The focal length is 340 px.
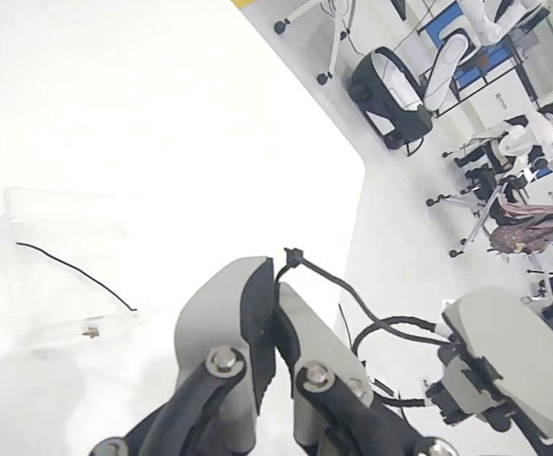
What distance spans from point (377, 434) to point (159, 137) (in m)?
0.367

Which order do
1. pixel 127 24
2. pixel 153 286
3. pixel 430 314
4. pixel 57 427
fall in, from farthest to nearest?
pixel 430 314
pixel 127 24
pixel 153 286
pixel 57 427

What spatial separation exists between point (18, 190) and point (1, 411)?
0.513 ft

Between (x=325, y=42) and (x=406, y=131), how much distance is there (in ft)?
2.992

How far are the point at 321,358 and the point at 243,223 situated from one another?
319 millimetres

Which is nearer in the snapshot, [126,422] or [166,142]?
[126,422]

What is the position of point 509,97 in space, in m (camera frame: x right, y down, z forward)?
(2.695, -1.508, 4.140)

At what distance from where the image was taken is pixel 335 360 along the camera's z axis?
9.2 centimetres

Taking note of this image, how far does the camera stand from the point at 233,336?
8.9 cm

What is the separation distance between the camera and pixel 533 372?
0.371 ft

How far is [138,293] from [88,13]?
310mm

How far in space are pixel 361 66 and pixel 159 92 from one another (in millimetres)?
2475

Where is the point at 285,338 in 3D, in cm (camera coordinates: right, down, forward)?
(0.3, 3.4, 10.2)

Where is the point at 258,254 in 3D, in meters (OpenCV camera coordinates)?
(-0.021, 0.032, 0.399)

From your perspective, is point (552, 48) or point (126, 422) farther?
point (552, 48)

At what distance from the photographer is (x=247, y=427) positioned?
0.286 feet

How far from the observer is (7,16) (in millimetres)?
311

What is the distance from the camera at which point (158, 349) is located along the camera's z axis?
267 mm

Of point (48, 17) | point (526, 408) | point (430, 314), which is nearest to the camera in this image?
point (526, 408)

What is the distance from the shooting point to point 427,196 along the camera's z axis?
2948 mm

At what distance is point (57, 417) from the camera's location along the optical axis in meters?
0.200

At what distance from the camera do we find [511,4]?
1.993 m

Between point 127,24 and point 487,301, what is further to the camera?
point 127,24
